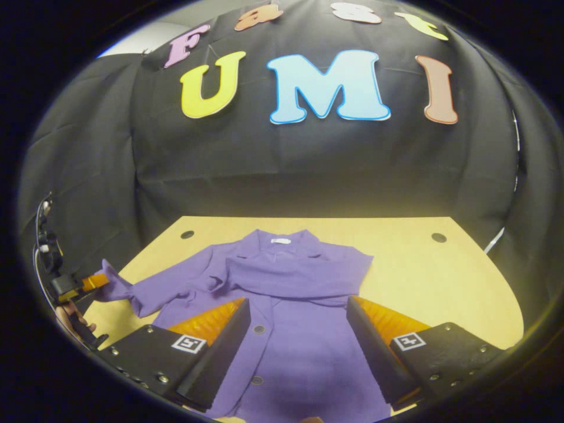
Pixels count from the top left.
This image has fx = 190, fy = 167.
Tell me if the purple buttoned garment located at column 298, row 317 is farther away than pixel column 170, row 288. No
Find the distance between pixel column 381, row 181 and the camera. 20.5 inches
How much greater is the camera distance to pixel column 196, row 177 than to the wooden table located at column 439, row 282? 16.5 inches
